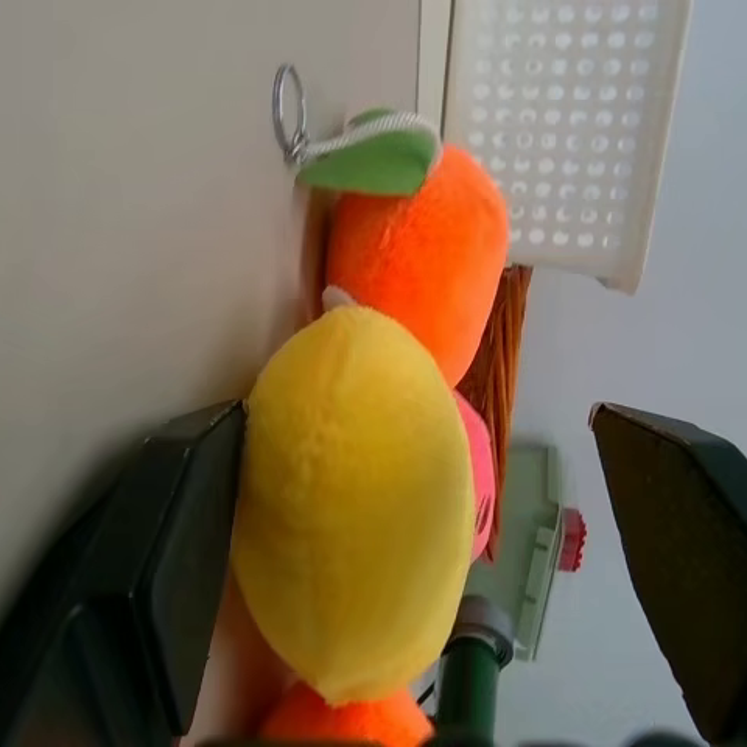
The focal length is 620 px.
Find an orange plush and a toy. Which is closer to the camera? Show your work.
Orange plush: at (420, 257), depth ≈ 14.8 cm
Toy: at (354, 514), depth ≈ 9.6 cm
Compare the depths: 9.6 < 14.8
Answer: toy
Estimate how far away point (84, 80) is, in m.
0.070
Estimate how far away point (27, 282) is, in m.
0.065
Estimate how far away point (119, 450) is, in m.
0.080
